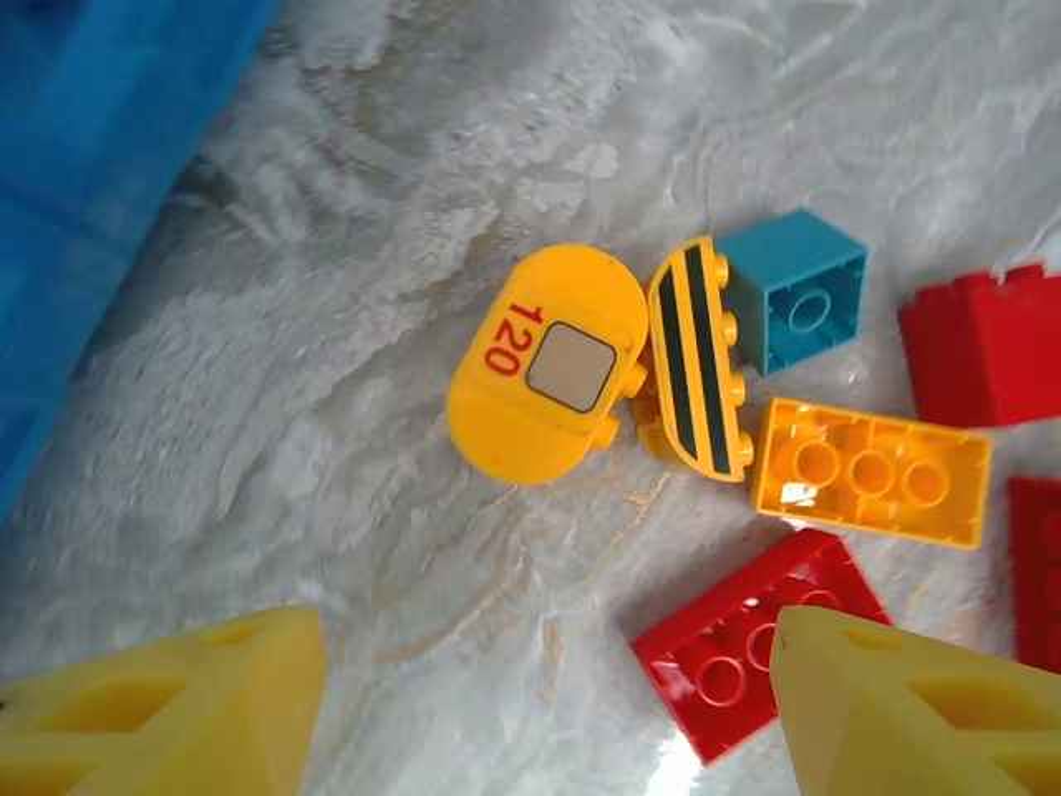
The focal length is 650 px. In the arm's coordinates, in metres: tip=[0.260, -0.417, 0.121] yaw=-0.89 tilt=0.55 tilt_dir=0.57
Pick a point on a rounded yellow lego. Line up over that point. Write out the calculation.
Rounded yellow lego: pixel (542, 373)
Where the gripper would land: (525, 554)
Error right in the image ~ 0.004 m
Error up in the image ~ 0.047 m
Image right, in the arm's axes = (cos(yaw), sin(yaw)) = (cos(-0.89), sin(-0.89)) = (0.629, -0.777)
Image up, in the arm's axes = (-sin(yaw), cos(yaw)) = (0.777, 0.629)
Move = error right * image right + error up * image up = 0.004 * (0.629, -0.777) + 0.047 * (0.777, 0.629) = (0.039, 0.026) m
Goal = tip + move = (0.260, -0.417) + (0.039, 0.026) = (0.299, -0.391) m
Distance to move = sqrt(0.039**2 + 0.026**2) = 0.047 m
Lined up already (within 0.02 m)? 0.047 >= 0.02, so no
